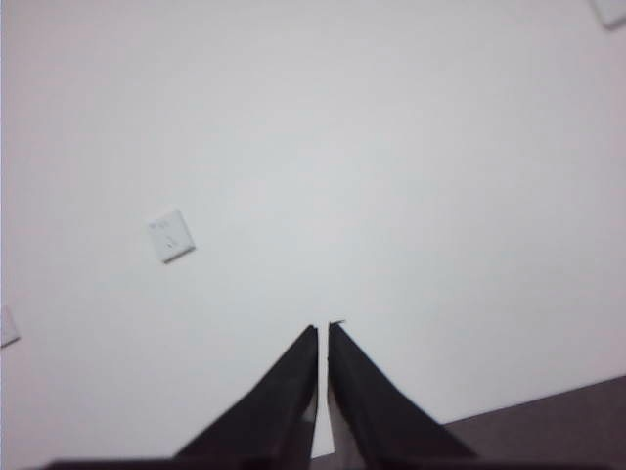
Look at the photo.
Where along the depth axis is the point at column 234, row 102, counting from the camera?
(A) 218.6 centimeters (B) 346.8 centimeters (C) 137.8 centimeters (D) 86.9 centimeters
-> (D) 86.9 centimeters
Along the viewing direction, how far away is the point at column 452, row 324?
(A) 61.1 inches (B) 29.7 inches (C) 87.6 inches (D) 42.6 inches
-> (B) 29.7 inches
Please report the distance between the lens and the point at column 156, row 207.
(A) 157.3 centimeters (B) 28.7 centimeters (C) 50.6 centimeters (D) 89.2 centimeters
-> (D) 89.2 centimeters
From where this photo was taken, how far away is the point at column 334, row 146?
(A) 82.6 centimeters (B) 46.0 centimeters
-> (A) 82.6 centimeters
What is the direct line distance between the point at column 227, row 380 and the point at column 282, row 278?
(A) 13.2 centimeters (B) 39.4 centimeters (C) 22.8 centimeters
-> (C) 22.8 centimeters
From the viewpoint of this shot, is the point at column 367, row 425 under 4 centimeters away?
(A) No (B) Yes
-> (A) No
